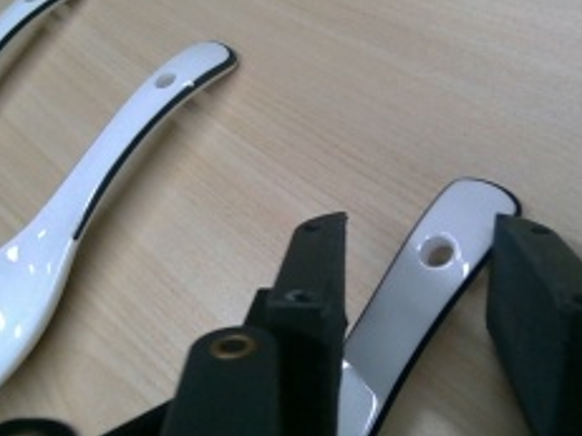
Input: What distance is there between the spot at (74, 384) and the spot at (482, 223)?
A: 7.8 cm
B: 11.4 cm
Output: B
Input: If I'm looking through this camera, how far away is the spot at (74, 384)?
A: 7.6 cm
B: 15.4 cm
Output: B
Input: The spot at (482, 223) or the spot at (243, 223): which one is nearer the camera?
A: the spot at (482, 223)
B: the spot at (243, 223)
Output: A
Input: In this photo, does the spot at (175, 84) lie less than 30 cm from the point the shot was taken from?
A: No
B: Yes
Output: B
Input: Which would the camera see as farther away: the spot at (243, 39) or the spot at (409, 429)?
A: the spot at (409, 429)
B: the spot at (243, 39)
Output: B
